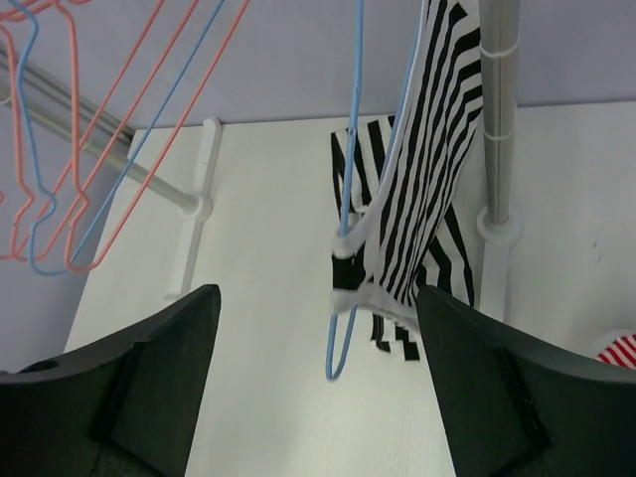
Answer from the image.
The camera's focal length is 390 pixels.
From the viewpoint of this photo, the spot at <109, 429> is 7 cm away.
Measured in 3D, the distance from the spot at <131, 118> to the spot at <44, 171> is 20 cm.
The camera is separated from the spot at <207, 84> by 66 cm.
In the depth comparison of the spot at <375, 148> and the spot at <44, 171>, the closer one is the spot at <375, 148>.
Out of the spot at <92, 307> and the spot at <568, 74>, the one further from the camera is the spot at <92, 307>.
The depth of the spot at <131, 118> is 84 cm.
